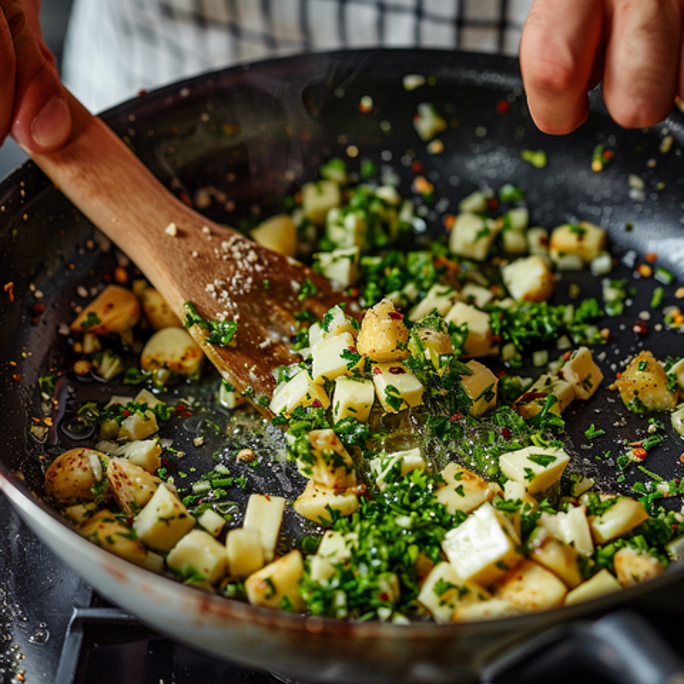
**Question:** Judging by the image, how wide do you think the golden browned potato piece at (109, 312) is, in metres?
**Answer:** About 0.018 m

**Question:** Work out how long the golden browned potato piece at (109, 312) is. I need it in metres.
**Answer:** About 0.028 m

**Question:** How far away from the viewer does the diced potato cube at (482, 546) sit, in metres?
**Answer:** About 0.312 m

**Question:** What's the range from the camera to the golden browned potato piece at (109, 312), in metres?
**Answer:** About 0.402 m

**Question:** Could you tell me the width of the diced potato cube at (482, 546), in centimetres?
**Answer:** About 2.2 cm

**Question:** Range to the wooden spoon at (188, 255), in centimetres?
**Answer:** About 40.2 cm

